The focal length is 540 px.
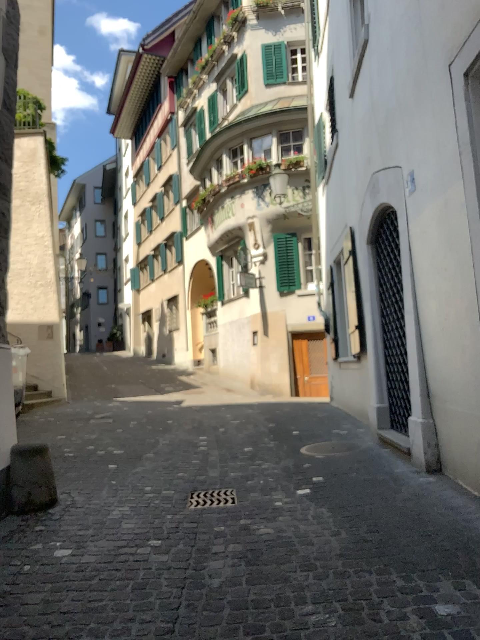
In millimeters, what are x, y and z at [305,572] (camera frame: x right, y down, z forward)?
(325, 1291, 2738)

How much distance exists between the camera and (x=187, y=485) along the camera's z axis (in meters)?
4.49

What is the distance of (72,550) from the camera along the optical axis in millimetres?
3174

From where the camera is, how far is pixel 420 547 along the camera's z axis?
2924mm

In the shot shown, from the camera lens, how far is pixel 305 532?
10.8ft

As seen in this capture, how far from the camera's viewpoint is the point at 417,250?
4.33 m

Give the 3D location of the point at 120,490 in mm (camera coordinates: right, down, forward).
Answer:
(-985, 1399, 4391)

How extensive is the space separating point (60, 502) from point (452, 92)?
398cm

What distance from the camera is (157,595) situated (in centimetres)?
260

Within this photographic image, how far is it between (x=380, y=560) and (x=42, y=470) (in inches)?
101

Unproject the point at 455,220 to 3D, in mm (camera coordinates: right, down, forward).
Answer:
(1410, -647, 3555)

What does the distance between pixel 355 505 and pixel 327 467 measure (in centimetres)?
111

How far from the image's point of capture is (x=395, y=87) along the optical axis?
471 centimetres

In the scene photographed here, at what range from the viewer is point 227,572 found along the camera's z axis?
280 centimetres

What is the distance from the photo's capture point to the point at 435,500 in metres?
3.68
